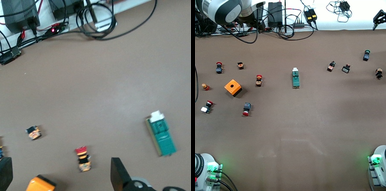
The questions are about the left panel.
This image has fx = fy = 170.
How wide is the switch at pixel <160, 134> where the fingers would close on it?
5.6 centimetres
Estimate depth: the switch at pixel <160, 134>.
50.8 centimetres
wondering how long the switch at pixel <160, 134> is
13.8 centimetres
